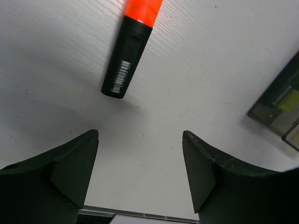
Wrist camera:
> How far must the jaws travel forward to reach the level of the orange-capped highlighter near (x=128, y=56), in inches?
2.5 inches.
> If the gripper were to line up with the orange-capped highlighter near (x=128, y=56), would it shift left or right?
Left.
